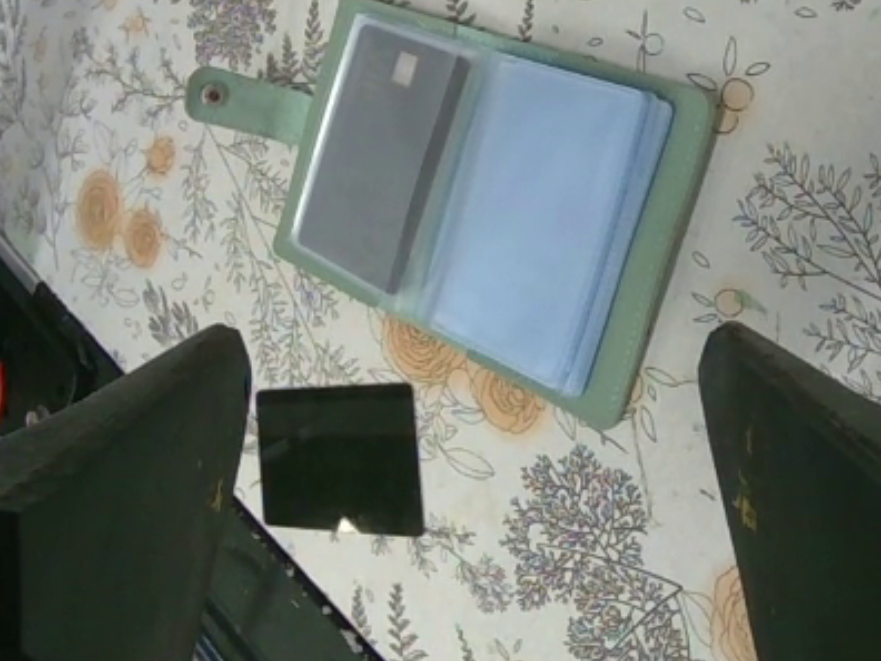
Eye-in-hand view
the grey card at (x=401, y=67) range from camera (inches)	13.3
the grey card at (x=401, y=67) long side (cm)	8.8
